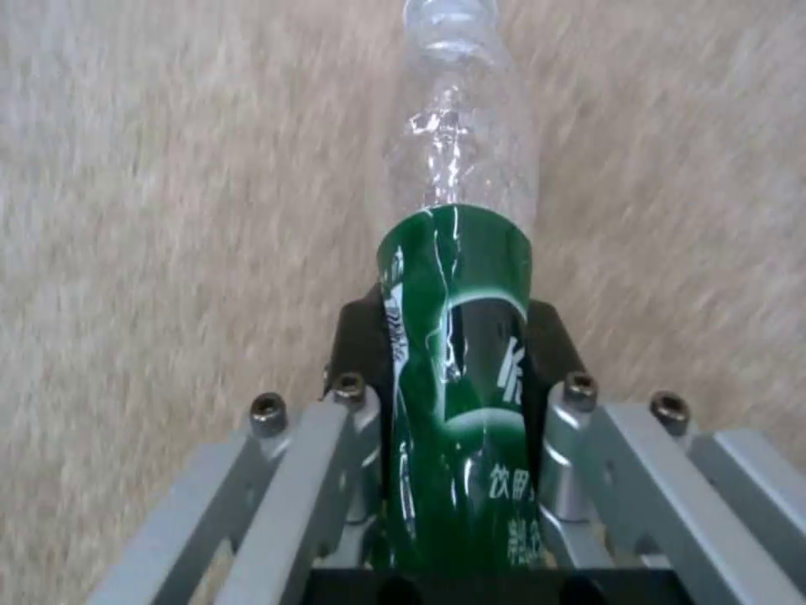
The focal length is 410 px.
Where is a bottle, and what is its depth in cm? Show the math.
Pixel: (432, 221)
Edges: (381, 287), (529, 285)
Apparent size = sqrt((529 - 381)^2 + (287 - 285)^2) = 148 px
True size: about 3.9 cm
Distance from the camera = focal length * true size / apparent size = 410 * 3.9 / 148 = 10.8 cm
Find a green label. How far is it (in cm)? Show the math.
Pixel: (454, 263)
Edges: (394, 391), (523, 386)
Apparent size = sqrt((523 - 394)^2 + (391 - 386)^2) = 129 px
True size: about 3.1 cm
Distance from the camera = focal length * true size / apparent size = 410 * 3.1 / 129 = 9.9 cm
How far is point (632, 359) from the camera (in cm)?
15.1
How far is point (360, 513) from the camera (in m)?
0.091
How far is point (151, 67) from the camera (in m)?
0.205
